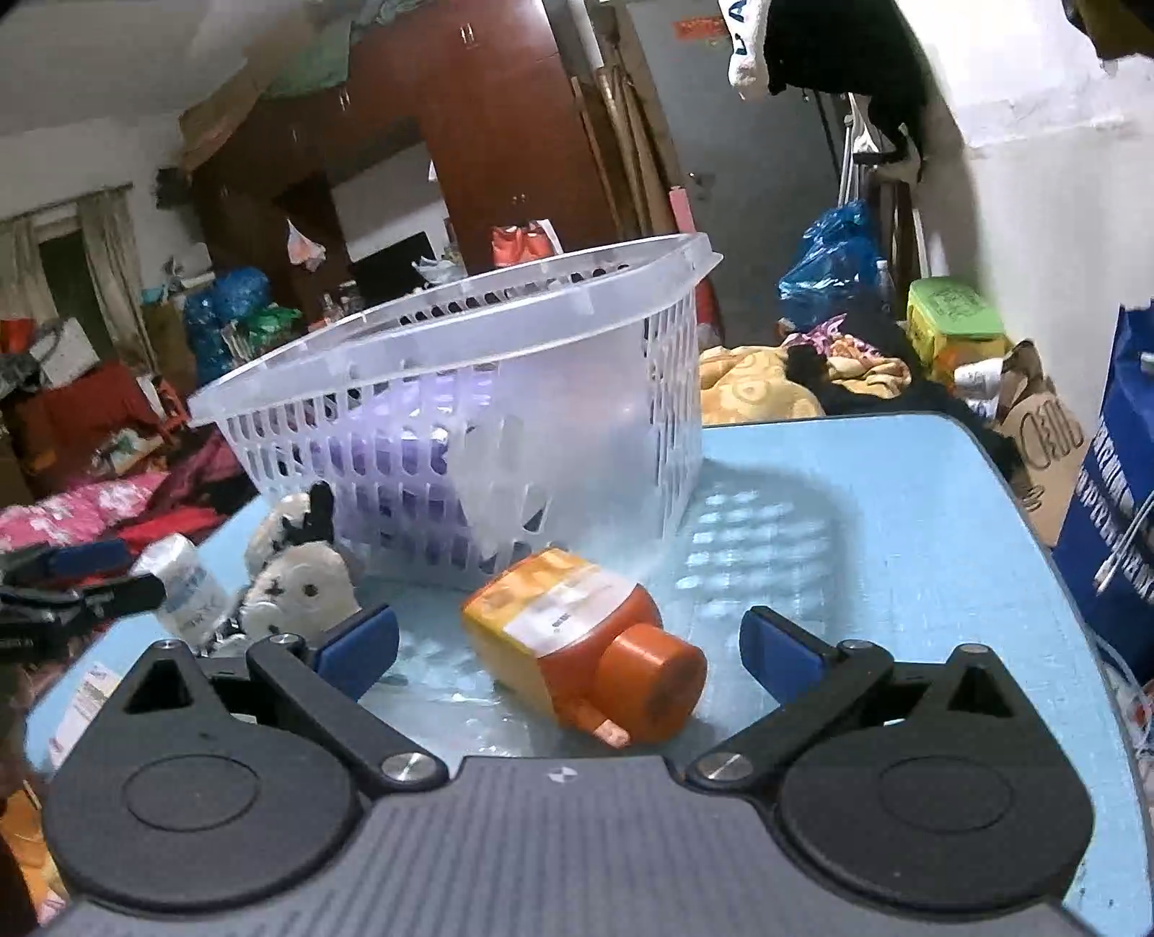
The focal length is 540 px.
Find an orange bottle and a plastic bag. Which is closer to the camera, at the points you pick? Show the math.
Orange bottle: at (562, 629), depth ≈ 15.2 cm
Plastic bag: at (835, 274), depth ≈ 125.7 cm
Comparison: 15.2 < 125.7
Answer: orange bottle
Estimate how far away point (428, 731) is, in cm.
17.5
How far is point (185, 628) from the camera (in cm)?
21.2
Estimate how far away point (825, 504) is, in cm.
23.6
